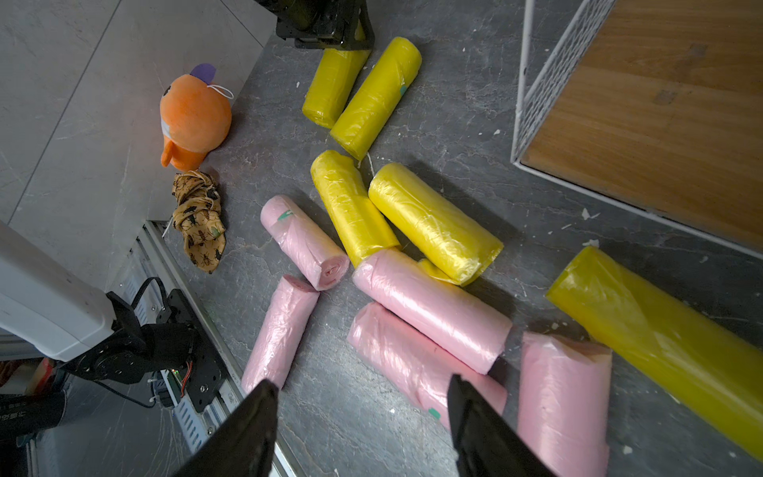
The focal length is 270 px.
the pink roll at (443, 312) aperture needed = 4.6 cm
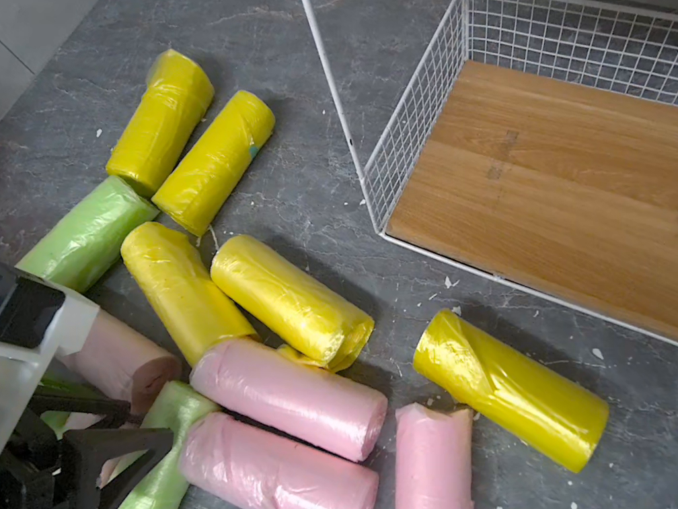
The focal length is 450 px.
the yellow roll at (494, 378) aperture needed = 4.6 cm
